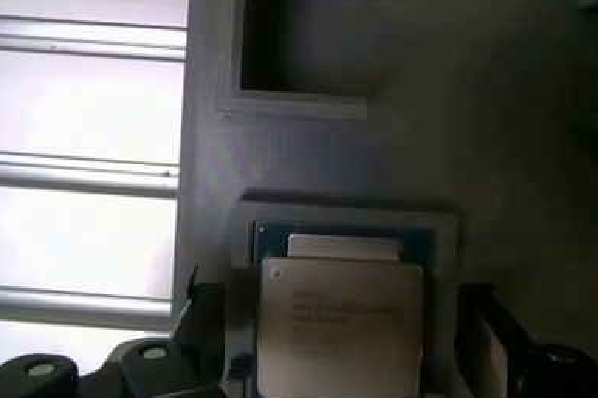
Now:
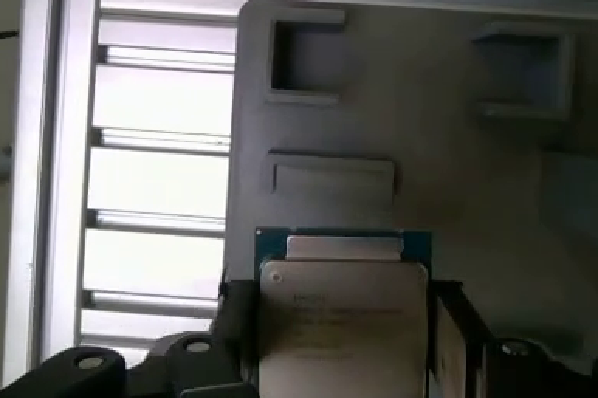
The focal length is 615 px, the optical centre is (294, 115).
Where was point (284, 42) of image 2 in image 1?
[269, 11]
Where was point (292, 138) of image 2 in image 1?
[284, 172]
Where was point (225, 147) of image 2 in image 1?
[172, 182]
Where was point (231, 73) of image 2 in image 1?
[182, 61]
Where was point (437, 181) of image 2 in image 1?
[526, 244]
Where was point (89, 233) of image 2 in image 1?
out of view
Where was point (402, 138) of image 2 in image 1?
[468, 172]
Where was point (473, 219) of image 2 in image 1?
[585, 306]
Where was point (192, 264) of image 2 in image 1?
hidden
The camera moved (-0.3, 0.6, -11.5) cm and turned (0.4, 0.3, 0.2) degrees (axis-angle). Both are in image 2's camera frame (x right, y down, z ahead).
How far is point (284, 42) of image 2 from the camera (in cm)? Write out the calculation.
Same point in image 1: (269, 11)
Lens distortion: small
Without the rotation = (269, 11) rotated by (-0.4, -0.3, -0.2) degrees = (265, 15)
Parallax in y = 15 - 42 = -27 px
Pixels from centre = 15 - 115 = -100 px
Depth = (focal length * move down - pixels from centre * move ahead) / parallax = (615 * 0.6 - (-100) * (-11.5)) / (-27) = (369 - 1150) / (-27) = -781 / (-27) = 28.9 cm
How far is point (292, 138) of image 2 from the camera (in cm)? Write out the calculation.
Same point in image 1: (284, 172)
Lens distortion: small
Without the rotation = (284, 172) rotated by (-0.4, -0.3, -0.2) degrees = (281, 176)
Parallax in y = 176 - 138 = 38 px
Pixels from centre = 176 - 115 = 61 px
Depth = (focal length * move down - pixels from centre * move ahead) / parallax = (615 * 0.6 - 61 * (-11.5)) / 38 = (369 - (-701.5)) / 38 = 1070.5 / 38 = 28.2 cm
